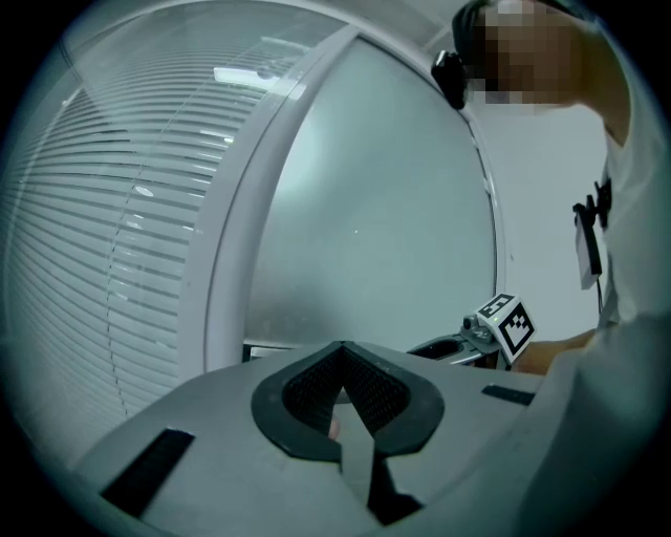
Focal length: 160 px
Q: In this image, which is closer: point column 221, row 234 or point column 375, row 326?
A: point column 221, row 234
Q: Looking at this photo, is point column 213, row 287 or point column 424, row 136 farther from where the picture was taken?
A: point column 424, row 136
Q: How far away from the viewer does point column 348, row 177 sit in m?
A: 0.263 meters
Q: Please determine how far apart point column 221, row 234 and point column 240, row 349 are. Report lengths in m.
A: 0.131 meters
Q: What depth does the camera see point column 350, row 122 at in m?
A: 0.270 meters
Q: How far is point column 240, row 349 from where the picture was taken in m?
A: 0.154 meters
Q: Please compute the straight-line distance between point column 350, row 122 and point column 213, row 287. Report lengths in m.
A: 0.393 meters
